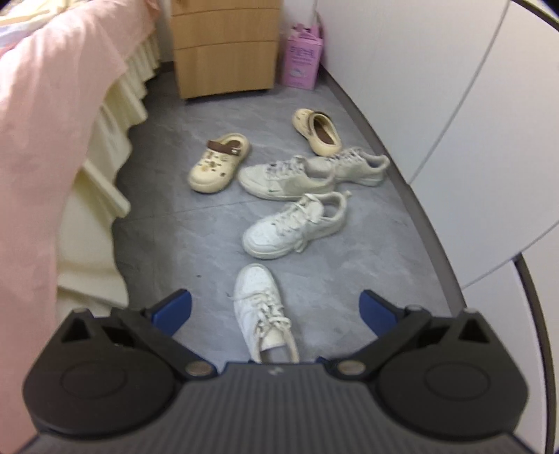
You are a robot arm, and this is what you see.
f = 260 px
To grasp the cream clog, the gripper must open about 11.6 centimeters.
In terms of distance to the camera, between the pink box and the cream clog the larger belongs to the pink box.
From the look of it, the white sneaker is 51.5 centimeters from the camera.
